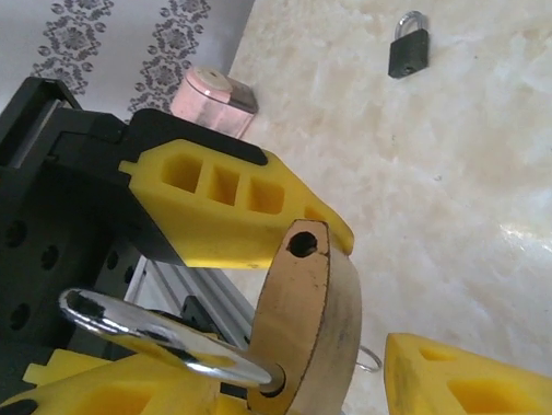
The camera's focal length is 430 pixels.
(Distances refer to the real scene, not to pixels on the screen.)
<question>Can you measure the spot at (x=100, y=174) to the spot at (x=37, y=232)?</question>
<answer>Best guess: 21mm.</answer>
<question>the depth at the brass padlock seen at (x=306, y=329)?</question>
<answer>Close to 101mm.</answer>
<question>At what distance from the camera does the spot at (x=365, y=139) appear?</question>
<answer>Looks like 348mm.</answer>
